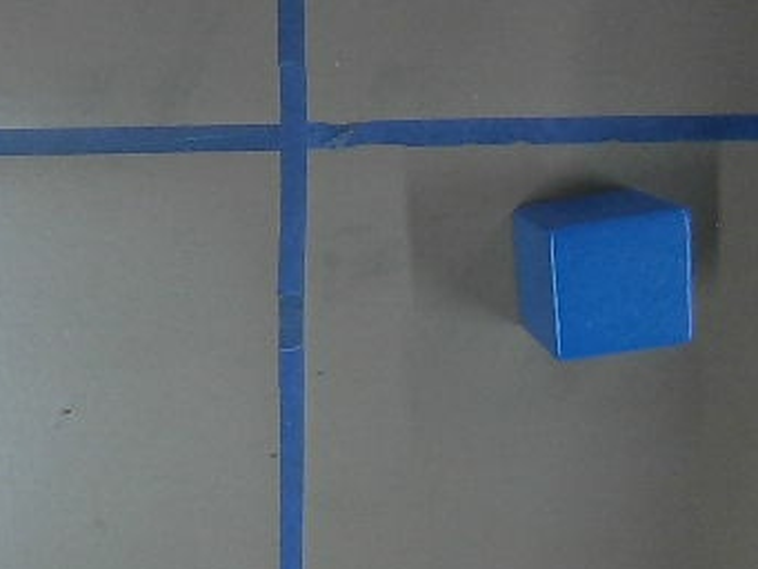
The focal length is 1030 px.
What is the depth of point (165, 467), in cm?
43.8
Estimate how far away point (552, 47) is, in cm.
38.6
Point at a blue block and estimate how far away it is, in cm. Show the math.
Location: (601, 258)
Edges: (519, 282), (689, 263)
Size in the image = √((689 - 519)² + (282 - 263)²) = 171 px
True size ≈ 6.2 cm
Depth = focal length × true size / size in the image = 1030 × 6.2 / 171 = 37.3 cm
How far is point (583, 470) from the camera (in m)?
0.438
